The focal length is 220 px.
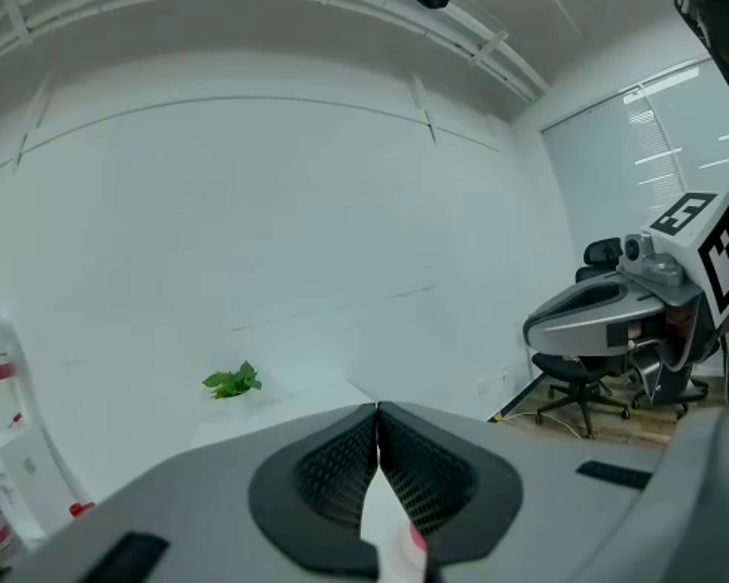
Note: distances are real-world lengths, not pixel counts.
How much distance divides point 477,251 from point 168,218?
155.7cm

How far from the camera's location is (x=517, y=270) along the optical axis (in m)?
1.485

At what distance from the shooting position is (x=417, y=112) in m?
1.225

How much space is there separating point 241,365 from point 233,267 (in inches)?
13.88

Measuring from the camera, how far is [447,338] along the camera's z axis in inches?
45.34

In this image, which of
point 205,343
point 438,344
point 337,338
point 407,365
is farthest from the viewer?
point 438,344

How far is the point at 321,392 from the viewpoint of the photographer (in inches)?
31.27

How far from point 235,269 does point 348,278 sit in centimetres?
44.7

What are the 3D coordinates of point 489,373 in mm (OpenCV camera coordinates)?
(805, 524, 1278)

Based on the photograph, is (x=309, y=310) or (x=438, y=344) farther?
(x=438, y=344)

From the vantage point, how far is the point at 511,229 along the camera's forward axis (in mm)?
1503

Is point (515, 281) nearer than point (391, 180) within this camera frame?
No

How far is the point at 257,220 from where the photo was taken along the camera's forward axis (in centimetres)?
80.4

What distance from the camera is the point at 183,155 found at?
26.68 inches

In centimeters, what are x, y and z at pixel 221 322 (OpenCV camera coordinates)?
(-51.1, 10.8, 72.5)

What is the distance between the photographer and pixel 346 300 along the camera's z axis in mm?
941

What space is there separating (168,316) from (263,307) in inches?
13.70

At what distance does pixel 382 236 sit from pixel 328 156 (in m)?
0.451

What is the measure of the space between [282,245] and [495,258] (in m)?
1.306

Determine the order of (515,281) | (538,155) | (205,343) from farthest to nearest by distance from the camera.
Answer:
(538,155) > (515,281) > (205,343)

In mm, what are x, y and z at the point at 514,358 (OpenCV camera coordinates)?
(1095, 482, 1410)

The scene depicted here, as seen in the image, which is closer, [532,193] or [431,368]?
[431,368]

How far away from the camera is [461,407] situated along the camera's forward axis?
1165 mm
